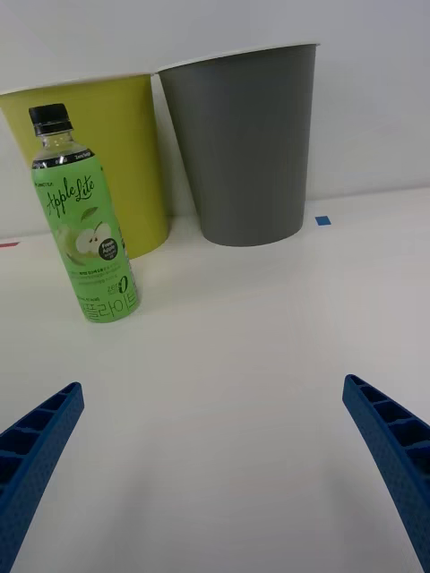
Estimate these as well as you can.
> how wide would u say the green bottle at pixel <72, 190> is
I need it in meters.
0.059 meters
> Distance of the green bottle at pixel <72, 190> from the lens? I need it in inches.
11.9 inches
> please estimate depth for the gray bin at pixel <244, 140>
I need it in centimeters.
41.1 centimeters
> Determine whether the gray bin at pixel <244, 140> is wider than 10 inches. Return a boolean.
False
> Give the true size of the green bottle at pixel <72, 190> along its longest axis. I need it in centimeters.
20.4 centimeters
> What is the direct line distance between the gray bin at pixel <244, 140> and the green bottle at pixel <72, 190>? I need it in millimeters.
211 millimeters
